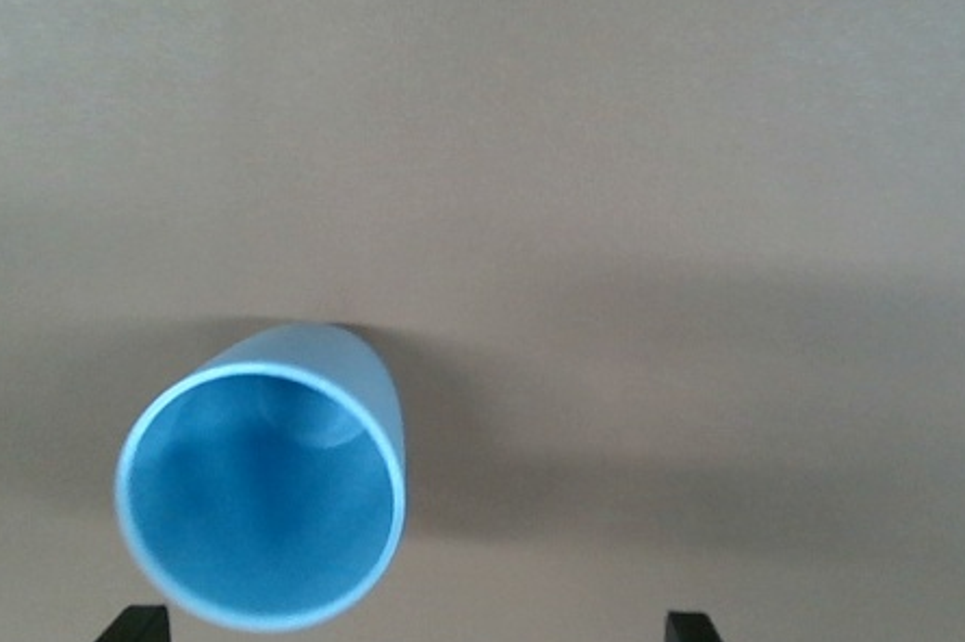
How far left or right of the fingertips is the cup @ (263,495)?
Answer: 64mm left, roughly.
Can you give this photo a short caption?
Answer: Blue cup on a plain greyish-brown surface
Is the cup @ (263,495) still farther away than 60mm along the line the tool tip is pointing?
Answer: yes
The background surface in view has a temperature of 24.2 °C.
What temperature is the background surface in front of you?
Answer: 24.2 °C
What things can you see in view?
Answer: A blue cup and two dark gripper tips
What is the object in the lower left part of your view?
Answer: A blue cup
